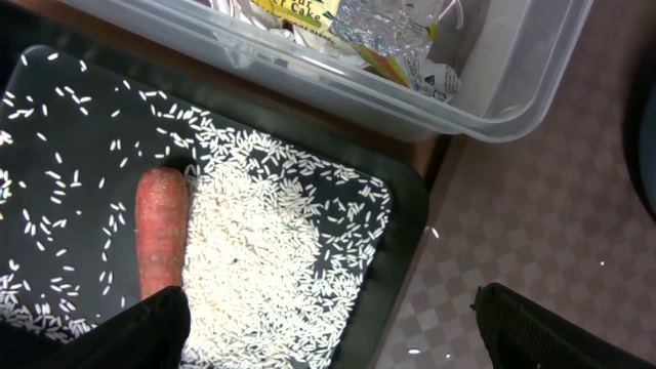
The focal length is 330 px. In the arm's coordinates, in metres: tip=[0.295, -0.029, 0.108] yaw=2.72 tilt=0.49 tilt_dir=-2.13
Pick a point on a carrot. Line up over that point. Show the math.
Carrot: at (160, 231)
Where the gripper would land: (315, 243)
Offset right in the picture ≈ -0.086 m
Offset up in the picture ≈ 0.010 m
Picture right, in the arm's axes = (cos(yaw), sin(yaw)) = (cos(2.72), sin(2.72)) = (-0.912, 0.409)
Picture up, in the arm's axes = (-sin(yaw), cos(yaw)) = (-0.409, -0.912)
Move = offset right × picture right + offset up × picture up = -0.086 × (-0.912, 0.409) + 0.010 × (-0.409, -0.912) = (0.074, -0.044) m
New position = tip + move = (0.295, -0.029) + (0.074, -0.044) = (0.369, -0.073) m
Distance to move = √(0.074² + (-0.044)²) = 0.086 m
Lined up already (within 0.02 m)? 0.086 ≥ 0.02, so no
